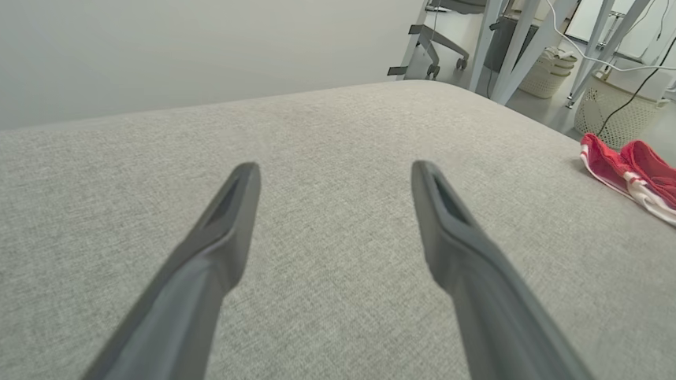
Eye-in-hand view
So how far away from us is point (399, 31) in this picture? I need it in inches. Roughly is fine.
The camera is 30 in from point (399, 31).
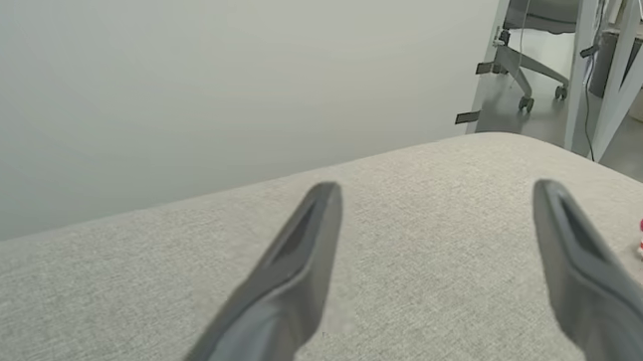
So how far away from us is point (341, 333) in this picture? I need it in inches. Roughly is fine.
The camera is 10 in from point (341, 333).
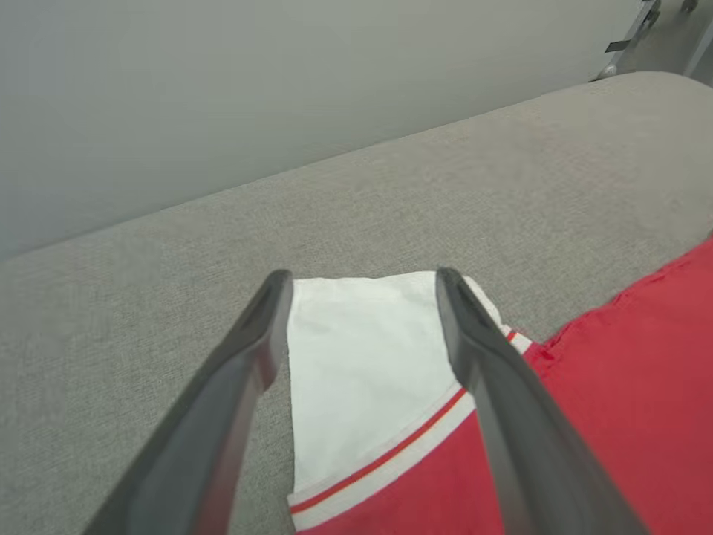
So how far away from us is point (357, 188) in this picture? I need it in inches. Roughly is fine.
The camera is 12 in from point (357, 188).
